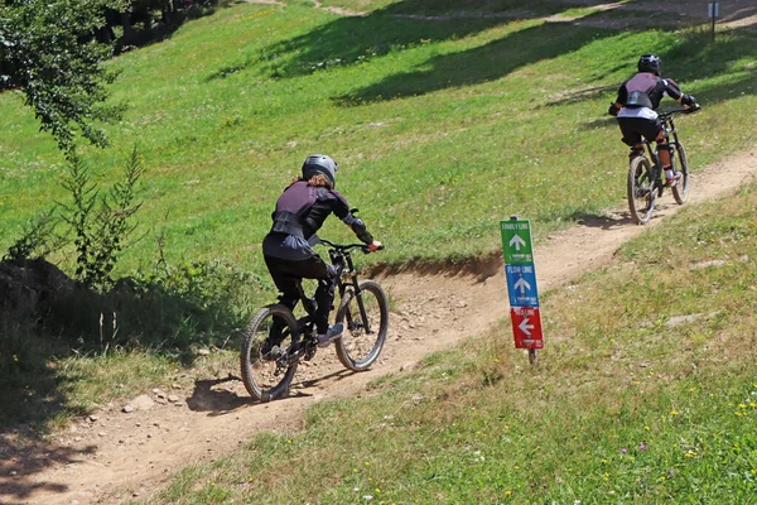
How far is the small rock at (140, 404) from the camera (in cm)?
941.4
